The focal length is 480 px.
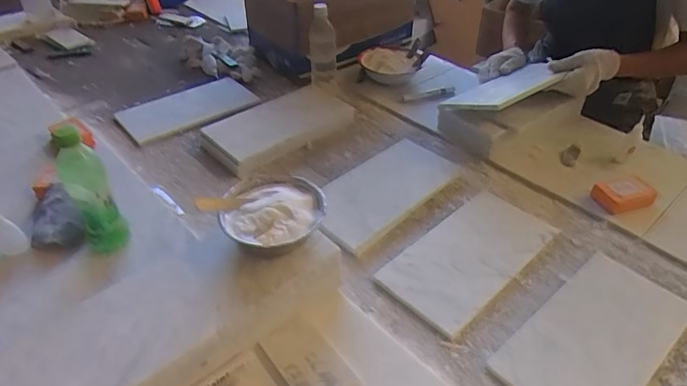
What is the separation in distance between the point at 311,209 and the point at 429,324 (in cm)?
23.6

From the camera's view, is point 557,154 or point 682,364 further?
point 557,154

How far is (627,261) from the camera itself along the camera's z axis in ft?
2.541

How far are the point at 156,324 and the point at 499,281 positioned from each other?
494mm

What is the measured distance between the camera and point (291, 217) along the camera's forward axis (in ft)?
2.206

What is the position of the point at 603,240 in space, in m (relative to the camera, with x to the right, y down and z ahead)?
(0.434, 0.079, 0.808)

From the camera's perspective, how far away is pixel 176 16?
1573 millimetres

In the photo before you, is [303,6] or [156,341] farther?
[303,6]

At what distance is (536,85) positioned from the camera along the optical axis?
3.133 feet

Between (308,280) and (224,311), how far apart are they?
0.393ft

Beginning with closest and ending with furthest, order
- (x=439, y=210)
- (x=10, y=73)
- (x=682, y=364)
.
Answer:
(x=682, y=364), (x=439, y=210), (x=10, y=73)

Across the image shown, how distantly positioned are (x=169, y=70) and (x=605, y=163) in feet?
3.644

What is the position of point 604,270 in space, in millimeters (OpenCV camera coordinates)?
(403, 120, 748)

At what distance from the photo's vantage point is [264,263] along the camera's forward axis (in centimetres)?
65.8

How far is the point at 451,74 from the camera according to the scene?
1215 millimetres

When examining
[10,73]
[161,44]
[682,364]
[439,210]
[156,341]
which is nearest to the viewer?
[156,341]

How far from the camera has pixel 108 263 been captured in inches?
30.61

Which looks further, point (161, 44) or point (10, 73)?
point (161, 44)

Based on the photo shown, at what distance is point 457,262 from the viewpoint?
764 millimetres

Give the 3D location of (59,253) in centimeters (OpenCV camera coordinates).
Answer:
(-45.2, 9.6, 77.2)

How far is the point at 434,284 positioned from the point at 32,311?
0.578 metres

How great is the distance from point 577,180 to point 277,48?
850mm

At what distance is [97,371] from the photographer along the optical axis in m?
0.541
